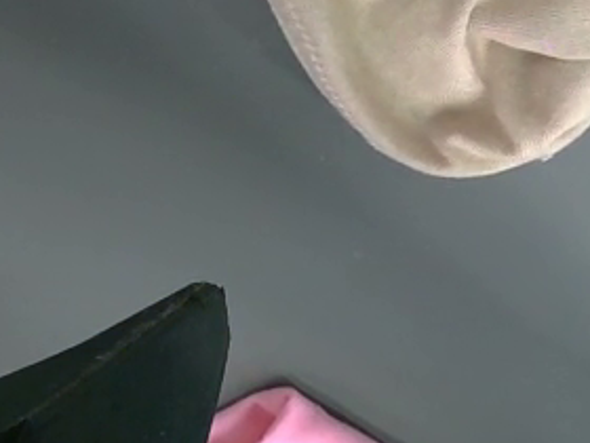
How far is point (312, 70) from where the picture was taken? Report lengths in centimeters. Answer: 18.8 centimetres
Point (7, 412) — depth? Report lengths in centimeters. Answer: 9.6 centimetres
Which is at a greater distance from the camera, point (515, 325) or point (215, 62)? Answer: point (515, 325)
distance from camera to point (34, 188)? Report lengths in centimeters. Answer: 25.2 centimetres
